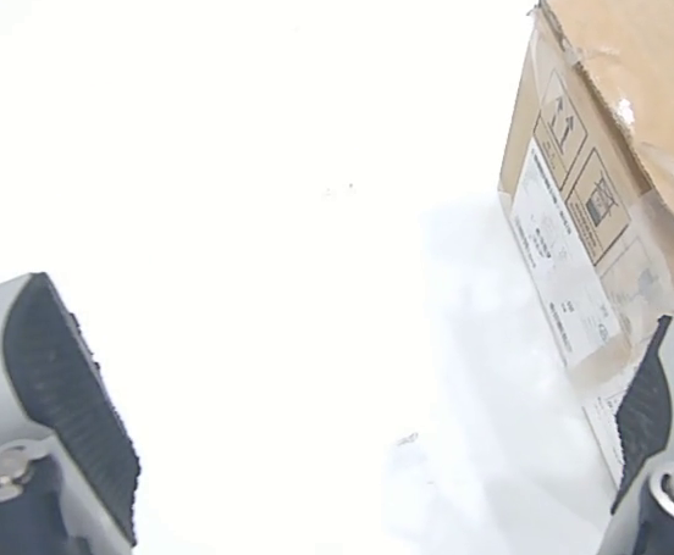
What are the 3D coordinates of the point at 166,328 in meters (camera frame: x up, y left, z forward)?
(-0.033, 0.110, 0.382)

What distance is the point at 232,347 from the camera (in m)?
0.37

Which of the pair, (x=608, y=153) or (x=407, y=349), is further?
(x=407, y=349)

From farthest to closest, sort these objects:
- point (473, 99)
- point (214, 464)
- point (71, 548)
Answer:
point (473, 99) > point (214, 464) > point (71, 548)

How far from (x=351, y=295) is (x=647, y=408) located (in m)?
0.27

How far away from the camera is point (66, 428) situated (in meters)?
0.09

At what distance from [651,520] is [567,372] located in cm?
28.0

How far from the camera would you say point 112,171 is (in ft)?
1.39

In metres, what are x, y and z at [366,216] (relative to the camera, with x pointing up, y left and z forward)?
(0.040, -0.020, 0.386)

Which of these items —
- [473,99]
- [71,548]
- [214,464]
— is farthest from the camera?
[473,99]

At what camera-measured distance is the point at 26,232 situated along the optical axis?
0.42 metres

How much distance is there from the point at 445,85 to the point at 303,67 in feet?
0.34

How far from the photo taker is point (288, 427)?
351 mm

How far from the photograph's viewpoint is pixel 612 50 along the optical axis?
0.684 feet

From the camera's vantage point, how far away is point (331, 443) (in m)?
0.34

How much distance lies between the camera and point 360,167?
39.7 centimetres

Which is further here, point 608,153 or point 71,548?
point 608,153

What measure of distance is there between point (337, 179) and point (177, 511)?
0.762 feet

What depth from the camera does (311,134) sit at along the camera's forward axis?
16.15 inches

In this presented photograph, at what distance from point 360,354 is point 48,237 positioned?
237 millimetres

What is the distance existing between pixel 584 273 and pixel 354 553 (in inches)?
7.84

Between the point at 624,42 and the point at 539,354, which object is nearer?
the point at 624,42

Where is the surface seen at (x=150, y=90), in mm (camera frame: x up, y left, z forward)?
(139, 138, 441)
